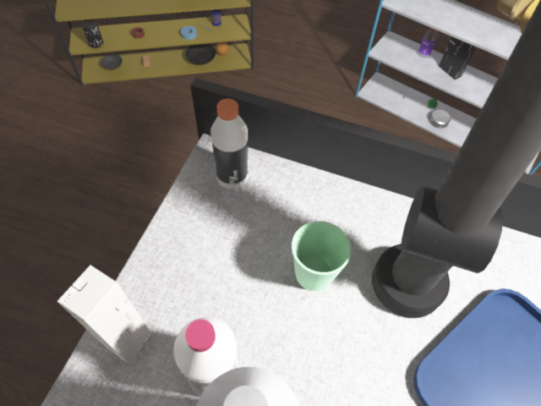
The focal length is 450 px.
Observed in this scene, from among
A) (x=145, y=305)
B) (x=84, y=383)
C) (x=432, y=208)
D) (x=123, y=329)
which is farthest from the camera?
(x=145, y=305)

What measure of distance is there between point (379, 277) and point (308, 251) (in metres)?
0.110

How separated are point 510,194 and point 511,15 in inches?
9.93

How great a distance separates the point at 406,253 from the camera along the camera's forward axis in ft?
1.917

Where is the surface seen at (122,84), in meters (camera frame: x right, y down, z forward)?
(-0.670, -0.540, 2.038)

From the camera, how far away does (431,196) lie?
1.649 feet

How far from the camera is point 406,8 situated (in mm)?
1644

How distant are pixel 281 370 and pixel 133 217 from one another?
3.942ft

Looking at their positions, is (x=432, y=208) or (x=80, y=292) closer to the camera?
(x=80, y=292)

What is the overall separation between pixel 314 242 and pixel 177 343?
254mm

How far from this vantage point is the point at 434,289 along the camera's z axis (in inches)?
24.90

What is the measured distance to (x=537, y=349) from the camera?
624mm

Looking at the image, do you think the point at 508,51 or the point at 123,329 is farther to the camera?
the point at 508,51

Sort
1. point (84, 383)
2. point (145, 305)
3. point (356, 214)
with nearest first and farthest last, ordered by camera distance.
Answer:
point (84, 383), point (145, 305), point (356, 214)

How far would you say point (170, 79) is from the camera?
2062mm

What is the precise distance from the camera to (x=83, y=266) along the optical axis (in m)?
1.560

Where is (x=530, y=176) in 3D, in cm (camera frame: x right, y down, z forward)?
(37.6, -3.9, 64.9)

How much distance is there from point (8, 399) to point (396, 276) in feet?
4.184

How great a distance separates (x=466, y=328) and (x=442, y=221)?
0.234 m

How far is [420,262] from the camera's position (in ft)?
1.824

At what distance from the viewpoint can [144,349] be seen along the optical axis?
61.0cm

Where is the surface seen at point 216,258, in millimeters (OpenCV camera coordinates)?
(-82, 85, 686)

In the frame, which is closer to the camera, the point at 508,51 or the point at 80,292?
the point at 80,292
